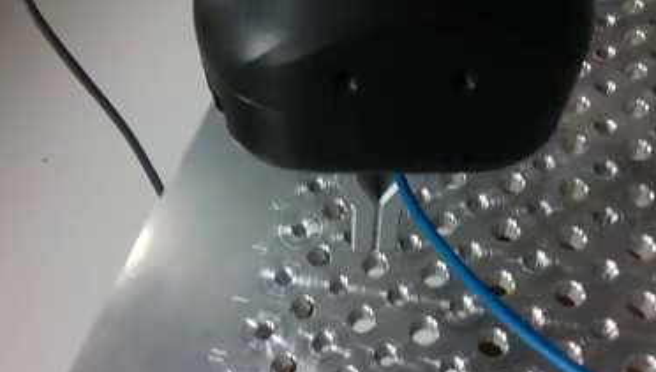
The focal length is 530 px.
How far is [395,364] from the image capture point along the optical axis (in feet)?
0.52

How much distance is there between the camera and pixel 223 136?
0.758ft

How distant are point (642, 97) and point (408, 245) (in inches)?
4.17

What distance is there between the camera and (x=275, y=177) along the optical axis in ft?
0.70

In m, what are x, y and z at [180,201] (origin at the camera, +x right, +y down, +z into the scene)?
(-0.058, 0.006, 0.214)

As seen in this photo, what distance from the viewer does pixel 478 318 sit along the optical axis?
0.534 ft

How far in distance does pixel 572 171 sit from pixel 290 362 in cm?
11.6

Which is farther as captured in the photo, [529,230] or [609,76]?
[609,76]

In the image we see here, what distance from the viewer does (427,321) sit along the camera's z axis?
16.6cm

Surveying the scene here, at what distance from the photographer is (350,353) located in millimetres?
164

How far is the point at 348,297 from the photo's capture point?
176 millimetres

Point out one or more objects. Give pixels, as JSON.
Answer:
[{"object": "cable", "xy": [487, 293]}]

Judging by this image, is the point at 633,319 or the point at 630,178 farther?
the point at 630,178

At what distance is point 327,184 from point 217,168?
0.157ft

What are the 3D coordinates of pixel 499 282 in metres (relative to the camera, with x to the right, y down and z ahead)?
(0.055, 0.031, 0.168)

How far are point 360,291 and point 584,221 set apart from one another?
0.253 feet

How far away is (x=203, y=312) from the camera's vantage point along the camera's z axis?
182 millimetres

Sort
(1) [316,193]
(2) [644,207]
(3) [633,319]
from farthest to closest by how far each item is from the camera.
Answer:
(1) [316,193], (2) [644,207], (3) [633,319]
